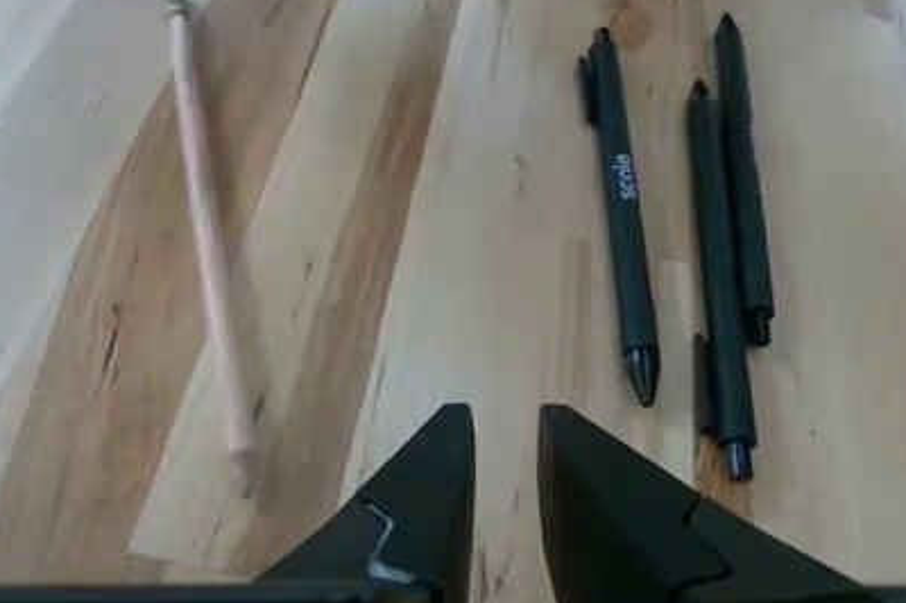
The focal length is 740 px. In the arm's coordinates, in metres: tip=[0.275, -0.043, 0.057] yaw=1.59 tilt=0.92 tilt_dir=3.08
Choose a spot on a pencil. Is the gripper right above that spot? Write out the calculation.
Pencil: pixel (211, 261)
Going straight down, the gripper lands at: (464, 561)
Error right in the picture ≈ -0.071 m
Error up in the picture ≈ 0.078 m
Picture right, in the arm's axes = (cos(yaw), sin(yaw)) = (cos(1.59), sin(1.59)) = (-0.019, 1.000)
Picture up, in the arm's axes = (-sin(yaw), cos(yaw)) = (-1.000, -0.019)
Move = error right × picture right + error up × picture up = -0.071 × (-0.019, 1.000) + 0.078 × (-1.000, -0.019) = (-0.077, -0.072) m
New position = tip + move = (0.275, -0.043) + (-0.077, -0.072) = (0.198, -0.115) m
Length of the move = √((-0.077)² + (-0.072)²) = 0.105 m
Lined up (within 0.02 m)? 0.105 ≥ 0.02, so no
